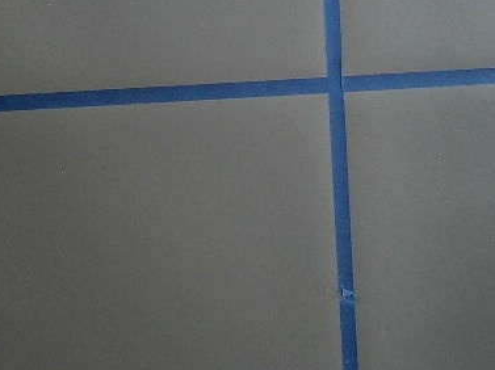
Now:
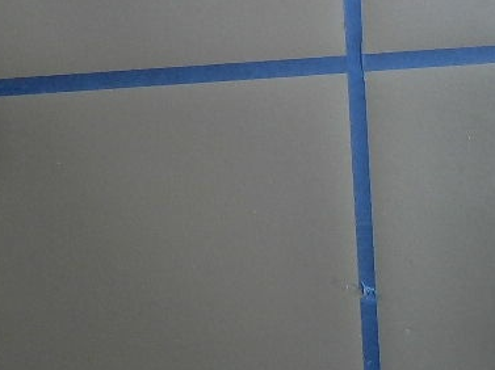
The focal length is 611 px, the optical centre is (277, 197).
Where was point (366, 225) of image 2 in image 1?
[346, 233]
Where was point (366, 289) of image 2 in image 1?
[345, 292]
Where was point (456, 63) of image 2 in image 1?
[428, 85]
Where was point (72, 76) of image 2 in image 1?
[75, 93]
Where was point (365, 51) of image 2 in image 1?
[345, 73]
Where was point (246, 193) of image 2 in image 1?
[234, 203]
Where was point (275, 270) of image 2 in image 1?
[260, 275]
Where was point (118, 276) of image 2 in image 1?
[114, 279]
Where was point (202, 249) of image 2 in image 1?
[193, 255]
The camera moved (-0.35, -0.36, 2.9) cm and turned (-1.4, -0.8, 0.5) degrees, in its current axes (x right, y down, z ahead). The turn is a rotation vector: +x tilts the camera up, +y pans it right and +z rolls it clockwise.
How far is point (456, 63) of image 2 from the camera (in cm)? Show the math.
In image 1: (428, 85)
Lens distortion: small
With the camera's turn undone = (428, 85) rotated by (1.4, 0.8, -0.5) degrees = (437, 68)
Disparity in x = 437 - 456 = -19 px
Pixels from centre = 437 - 277 = 160 px
Depth = (focal length · move right - pixels from centre · move ahead) / disparity = (611 · (-0.35) - 160 · 2.9) / (-19) = (-213.85 - 464) / (-19) = -677.85 / (-19) = 35.7 cm
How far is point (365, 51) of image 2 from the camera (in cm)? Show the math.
In image 1: (345, 73)
Lens distortion: small
With the camera's turn undone = (345, 73) rotated by (1.4, 0.8, -0.5) degrees = (353, 57)
Disparity in x = 353 - 365 = -12 px
Pixels from centre = 353 - 277 = 76 px
Depth = (focal length · move right - pixels from centre · move ahead) / disparity = (611 · (-0.35) - 76 · 2.9) / (-12) = (-213.85 - 220.4) / (-12) = -434.25 / (-12) = 36.2 cm
